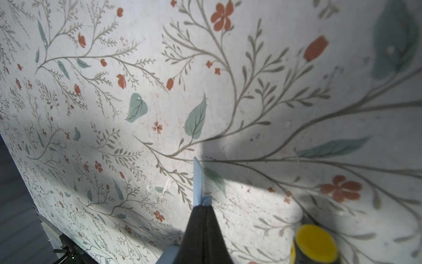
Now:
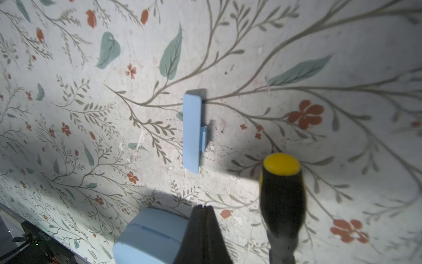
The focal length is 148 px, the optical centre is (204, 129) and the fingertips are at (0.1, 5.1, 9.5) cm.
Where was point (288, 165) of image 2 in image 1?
[324, 252]
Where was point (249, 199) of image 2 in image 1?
[278, 257]
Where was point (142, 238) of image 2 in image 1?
out of view
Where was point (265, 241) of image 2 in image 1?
out of view
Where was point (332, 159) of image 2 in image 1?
[373, 235]
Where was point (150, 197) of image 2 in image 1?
[176, 235]
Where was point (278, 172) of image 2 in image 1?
[313, 256]
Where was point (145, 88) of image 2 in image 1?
[171, 143]
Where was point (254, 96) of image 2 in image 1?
[282, 164]
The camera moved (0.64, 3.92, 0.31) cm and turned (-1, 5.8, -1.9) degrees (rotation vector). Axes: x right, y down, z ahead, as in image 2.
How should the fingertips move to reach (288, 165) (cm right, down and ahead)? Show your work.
Same point in image 1: (324, 252)
Lens distortion: small
Without the rotation = (324, 252) rotated by (1, -5.8, 1.9) degrees = (296, 243)
Parallax in y = 243 - 165 = 78 px
Pixels from centre = 243 - 129 = 114 px
Depth = (focal length * move down - pixels from centre * move ahead) / parallax = (148 * 3.92 - 114 * 0.31) / 78 = (580.16 - 35.34) / 78 = 544.82 / 78 = 7.0 cm
Right of the camera = (x - centre x) * depth / focal length = (288 - 204) * 7.0 / 148 = 4.0 cm
Down from the camera = (y - centre y) * depth / focal length = (165 - 129) * 7.0 / 148 = 1.7 cm
From the fingertips = (right, down, depth) - fingertips = (4.0, 1.7, 7.0) - (0.1, 5.1, 9.5) = (3.9, -3.4, -2.5) cm
Between the fingers? no
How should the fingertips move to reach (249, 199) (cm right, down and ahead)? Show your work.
Same point in image 1: (278, 257)
Lens distortion: small
Without the rotation = (278, 257) rotated by (1, -5.8, 1.9) degrees = (255, 249)
Parallax in y = 249 - 199 = 50 px
Pixels from centre = 249 - 129 = 120 px
Depth = (focal length * move down - pixels from centre * move ahead) / parallax = (148 * 3.92 - 120 * 0.31) / 50 = (580.16 - 37.2) / 50 = 542.96 / 50 = 10.9 cm
Right of the camera ≈ 3.3 cm
Down from the camera ≈ 4.8 cm
From the fingertips = (right, down, depth) - fingertips = (3.3, 4.8, 10.9) - (0.1, 5.1, 9.5) = (3.2, -0.3, 1.4) cm
Between the fingers? maybe
